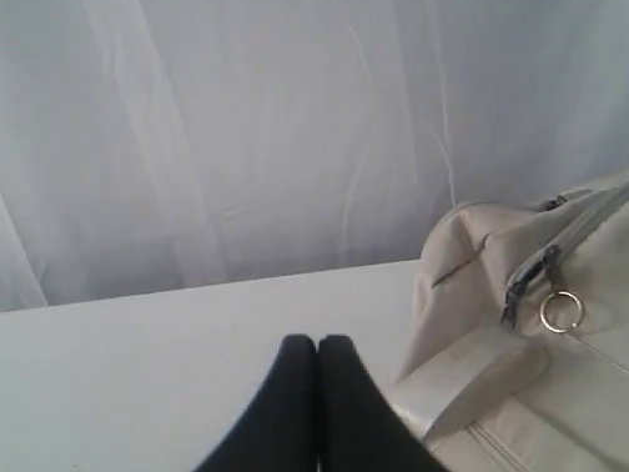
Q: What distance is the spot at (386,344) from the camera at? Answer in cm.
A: 60.8 cm
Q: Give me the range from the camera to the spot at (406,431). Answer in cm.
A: 8.5 cm
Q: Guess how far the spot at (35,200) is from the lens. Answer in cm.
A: 80.3 cm
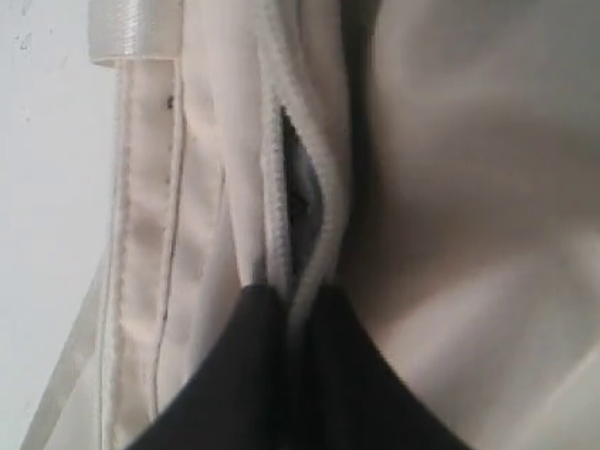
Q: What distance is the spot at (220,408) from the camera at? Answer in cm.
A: 8.2 cm
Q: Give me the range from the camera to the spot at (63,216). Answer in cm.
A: 33.6 cm
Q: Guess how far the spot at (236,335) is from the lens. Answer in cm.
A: 9.9 cm
